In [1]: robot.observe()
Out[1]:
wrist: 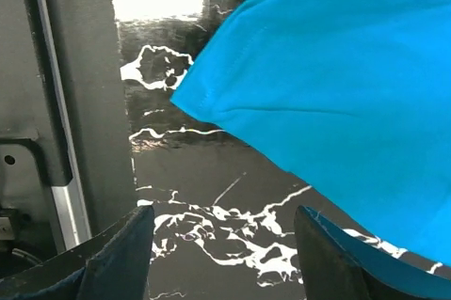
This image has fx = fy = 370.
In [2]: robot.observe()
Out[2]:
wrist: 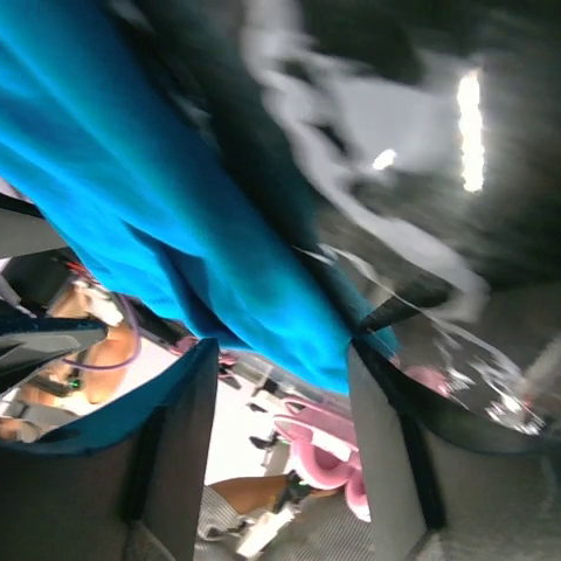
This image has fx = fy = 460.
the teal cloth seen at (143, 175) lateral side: left
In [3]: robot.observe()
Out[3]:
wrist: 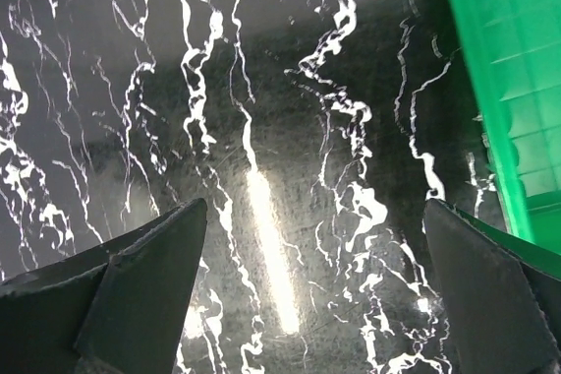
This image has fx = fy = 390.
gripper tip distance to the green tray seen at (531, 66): 21.3 cm
